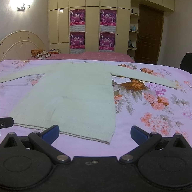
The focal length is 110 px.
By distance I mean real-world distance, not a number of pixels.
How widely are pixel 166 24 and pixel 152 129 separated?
3679 mm

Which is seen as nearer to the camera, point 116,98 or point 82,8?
point 116,98

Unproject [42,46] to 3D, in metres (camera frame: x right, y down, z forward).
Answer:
(-1.260, -1.191, 2.197)

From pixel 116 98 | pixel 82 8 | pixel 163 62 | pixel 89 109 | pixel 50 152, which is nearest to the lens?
pixel 50 152

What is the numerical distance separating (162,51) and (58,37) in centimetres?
311.8

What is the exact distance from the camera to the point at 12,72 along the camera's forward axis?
1.986 ft

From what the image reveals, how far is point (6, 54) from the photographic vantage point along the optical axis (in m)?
1.17

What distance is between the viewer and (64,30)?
2.42 m

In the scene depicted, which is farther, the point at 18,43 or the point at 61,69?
the point at 18,43

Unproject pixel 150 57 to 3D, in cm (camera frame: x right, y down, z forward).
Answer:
(176.3, -127.2, 311.2)

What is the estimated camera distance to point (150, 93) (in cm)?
45.0

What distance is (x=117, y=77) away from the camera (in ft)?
1.85

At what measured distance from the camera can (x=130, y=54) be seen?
299.8 cm

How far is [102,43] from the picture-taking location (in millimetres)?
2579

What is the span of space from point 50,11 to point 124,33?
2.03m

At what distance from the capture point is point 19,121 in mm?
298

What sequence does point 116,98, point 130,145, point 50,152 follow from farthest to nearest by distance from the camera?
point 116,98 > point 130,145 > point 50,152

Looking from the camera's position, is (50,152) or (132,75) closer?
(50,152)

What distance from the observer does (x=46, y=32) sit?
2.33 m

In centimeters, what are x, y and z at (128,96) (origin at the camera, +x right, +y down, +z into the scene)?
(13.0, 0.0, 43.4)

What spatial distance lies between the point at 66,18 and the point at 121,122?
114.39 inches

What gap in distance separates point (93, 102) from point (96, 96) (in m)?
0.04

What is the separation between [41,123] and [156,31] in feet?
12.16
